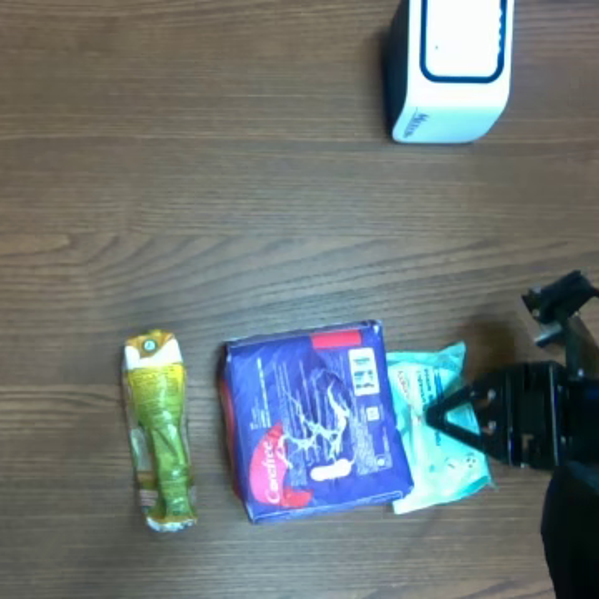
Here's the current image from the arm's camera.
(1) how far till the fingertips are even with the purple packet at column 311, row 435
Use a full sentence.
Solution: Along the tool axis, the purple packet at column 311, row 435 sits beyond the tool tip by 9 inches.
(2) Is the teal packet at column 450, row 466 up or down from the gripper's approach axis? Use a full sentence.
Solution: In the tool frame, the vertical direction toward the teal packet at column 450, row 466 is down.
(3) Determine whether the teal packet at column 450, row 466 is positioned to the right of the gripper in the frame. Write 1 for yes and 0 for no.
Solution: 1
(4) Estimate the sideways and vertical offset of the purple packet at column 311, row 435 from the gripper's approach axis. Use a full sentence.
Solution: Aligning the claw with the purple packet at column 311, row 435 in the gripper's frame takes 2 inches to the right and 7 inches down.
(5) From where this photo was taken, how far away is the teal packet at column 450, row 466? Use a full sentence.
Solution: The z-distance from the camera to the teal packet at column 450, row 466 is 16 inches.
